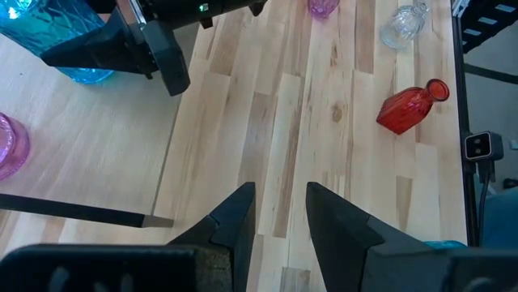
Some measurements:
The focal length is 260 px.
**Question:** Given the red vase @ (405,109) and the ribbed pink vase @ (14,145), return the one farther from the camera.
**Answer:** red vase

**Question:** Between the ribbed pink vase @ (14,145) and the red vase @ (405,109), what's the distance (m)?
**Answer:** 0.500

**Question:** How wide is the red vase @ (405,109), so I know how far to open the claw (m)?
**Answer:** 0.055

